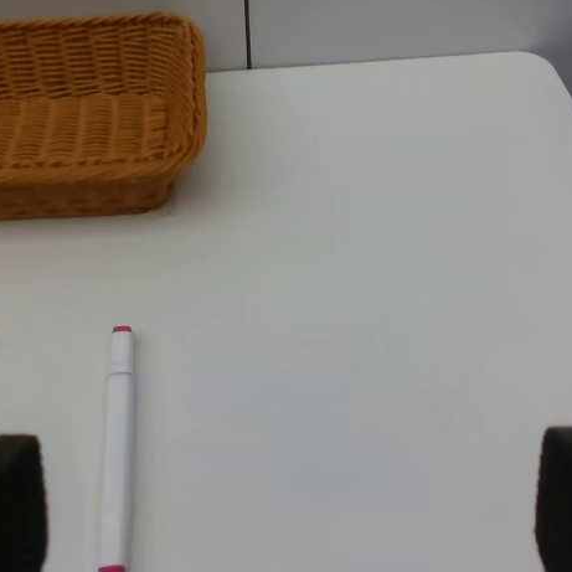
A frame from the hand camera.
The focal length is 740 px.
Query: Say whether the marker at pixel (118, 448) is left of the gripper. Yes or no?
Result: Yes.
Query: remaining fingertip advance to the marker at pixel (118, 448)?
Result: Around 24.2 centimeters.
